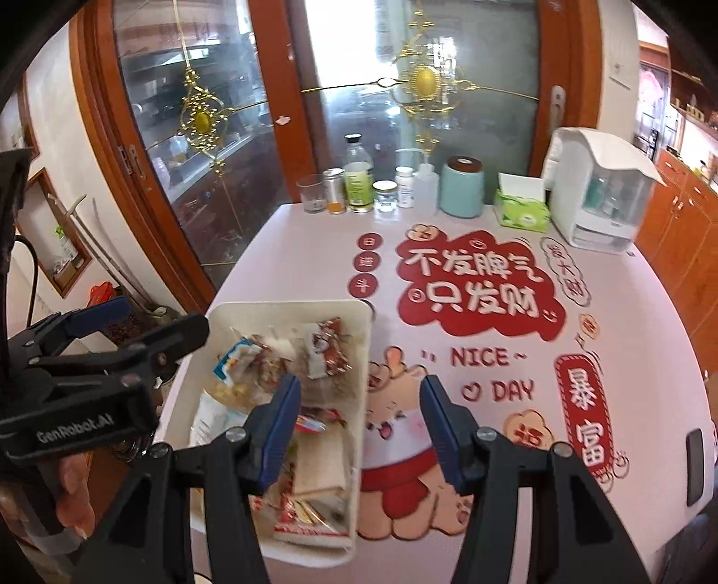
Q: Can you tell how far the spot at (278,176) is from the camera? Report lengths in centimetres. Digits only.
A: 73.4
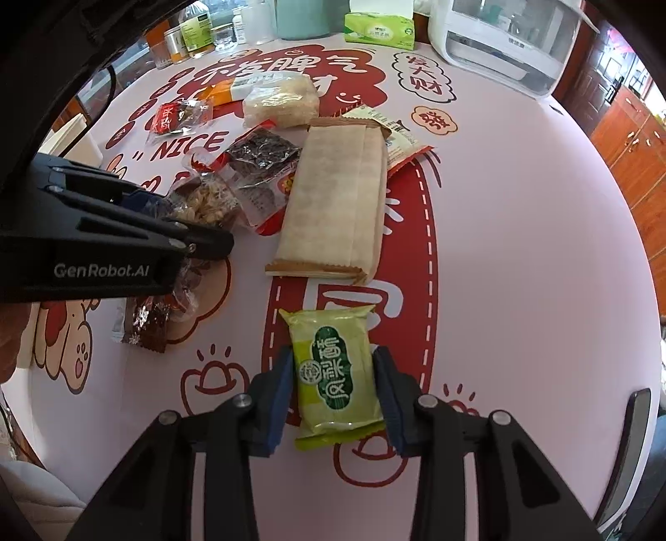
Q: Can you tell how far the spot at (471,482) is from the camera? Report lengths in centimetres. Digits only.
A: 9.8
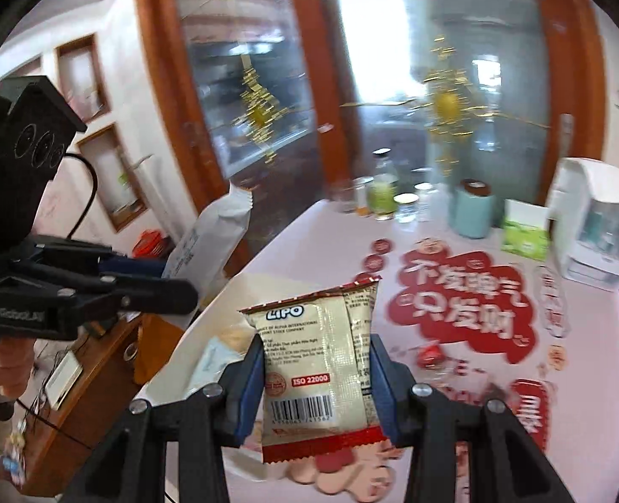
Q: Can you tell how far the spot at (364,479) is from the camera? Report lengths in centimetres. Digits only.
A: 23.7
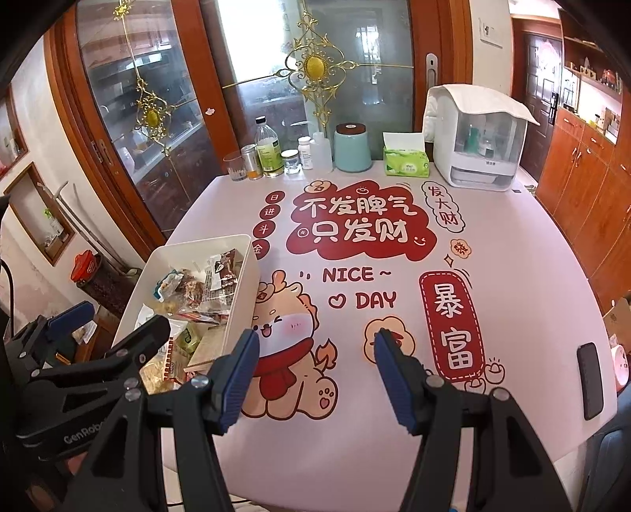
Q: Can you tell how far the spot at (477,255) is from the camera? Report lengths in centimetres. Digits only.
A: 42.3
